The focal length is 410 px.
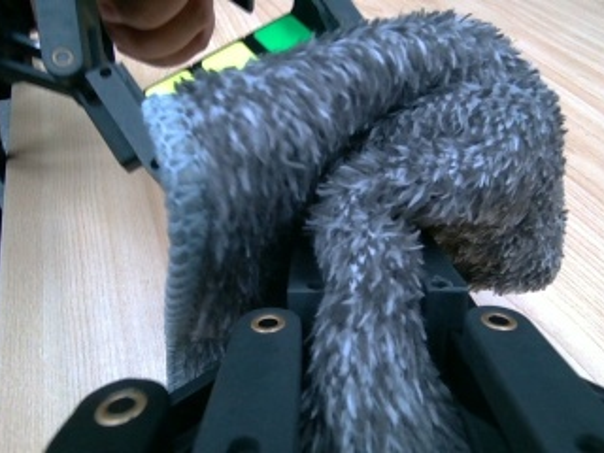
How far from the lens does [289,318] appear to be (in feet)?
0.235

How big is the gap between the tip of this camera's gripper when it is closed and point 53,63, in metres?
0.096

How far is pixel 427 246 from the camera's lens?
8.3cm

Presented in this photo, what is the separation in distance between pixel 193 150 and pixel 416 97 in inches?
1.70

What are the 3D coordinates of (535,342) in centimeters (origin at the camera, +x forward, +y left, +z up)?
(6.2, -3.7, -1.8)

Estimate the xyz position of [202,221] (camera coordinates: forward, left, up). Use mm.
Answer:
(69, 16, 1)

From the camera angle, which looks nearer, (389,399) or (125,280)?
(389,399)

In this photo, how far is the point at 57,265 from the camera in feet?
0.753

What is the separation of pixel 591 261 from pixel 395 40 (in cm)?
20.0

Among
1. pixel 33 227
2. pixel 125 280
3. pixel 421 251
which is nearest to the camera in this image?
pixel 421 251

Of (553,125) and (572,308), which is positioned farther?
(572,308)

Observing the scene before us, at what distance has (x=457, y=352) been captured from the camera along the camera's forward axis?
69mm

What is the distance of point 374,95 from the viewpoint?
76mm

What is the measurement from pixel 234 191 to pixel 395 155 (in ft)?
0.099

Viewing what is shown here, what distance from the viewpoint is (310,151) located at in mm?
73

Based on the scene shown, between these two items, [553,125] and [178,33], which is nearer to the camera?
[553,125]

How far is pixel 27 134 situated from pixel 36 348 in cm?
18.3

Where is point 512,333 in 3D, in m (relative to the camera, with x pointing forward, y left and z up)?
(0.065, -0.034, -0.017)

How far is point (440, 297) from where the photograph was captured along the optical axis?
0.234 feet

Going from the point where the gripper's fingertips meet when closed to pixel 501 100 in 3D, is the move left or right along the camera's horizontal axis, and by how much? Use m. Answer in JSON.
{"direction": "right", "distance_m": 0.024}

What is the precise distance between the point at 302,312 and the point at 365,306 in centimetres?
1.3

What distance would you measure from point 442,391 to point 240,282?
0.040 meters

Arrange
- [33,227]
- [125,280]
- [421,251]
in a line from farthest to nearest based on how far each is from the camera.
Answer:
[33,227], [125,280], [421,251]

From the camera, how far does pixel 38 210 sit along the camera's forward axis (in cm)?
25.8

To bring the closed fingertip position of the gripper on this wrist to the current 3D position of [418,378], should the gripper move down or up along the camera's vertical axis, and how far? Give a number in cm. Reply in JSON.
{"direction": "down", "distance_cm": 1.8}

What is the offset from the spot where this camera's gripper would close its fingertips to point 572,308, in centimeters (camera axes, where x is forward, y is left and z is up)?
(8.3, -11.9, -3.4)

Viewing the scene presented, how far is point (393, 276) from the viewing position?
6.9 cm
